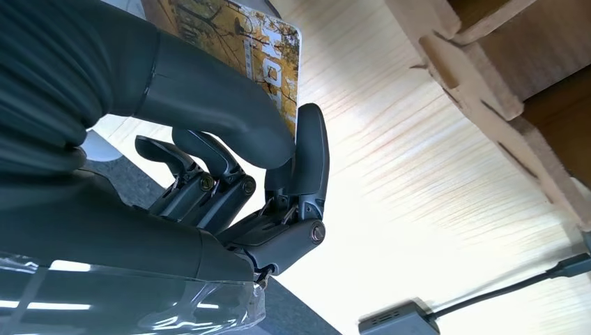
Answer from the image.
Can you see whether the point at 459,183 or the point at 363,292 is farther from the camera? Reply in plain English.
That would be the point at 363,292.
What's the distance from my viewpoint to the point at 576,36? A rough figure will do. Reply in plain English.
Looks like 4 inches.
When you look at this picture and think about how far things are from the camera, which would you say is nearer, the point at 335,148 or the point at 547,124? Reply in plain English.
It looks like the point at 547,124 is nearer.
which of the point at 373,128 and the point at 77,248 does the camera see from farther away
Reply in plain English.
The point at 373,128, it's more distant.
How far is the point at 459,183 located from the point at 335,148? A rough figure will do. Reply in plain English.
Just about 4 inches.
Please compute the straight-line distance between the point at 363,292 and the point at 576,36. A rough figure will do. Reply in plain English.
Somewhere around 10 inches.
